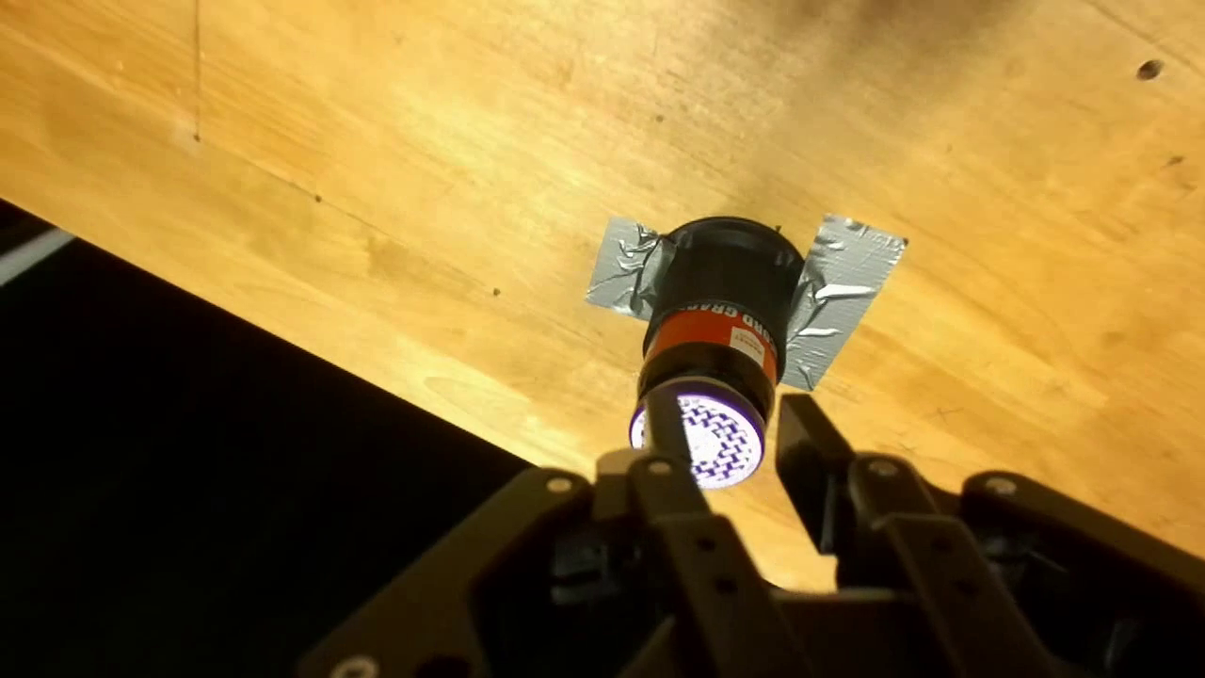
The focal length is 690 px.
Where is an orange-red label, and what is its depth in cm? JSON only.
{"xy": [713, 323], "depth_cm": 34.9}
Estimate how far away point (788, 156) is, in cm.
37.4
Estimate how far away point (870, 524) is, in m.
0.112
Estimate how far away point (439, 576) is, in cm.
9.6
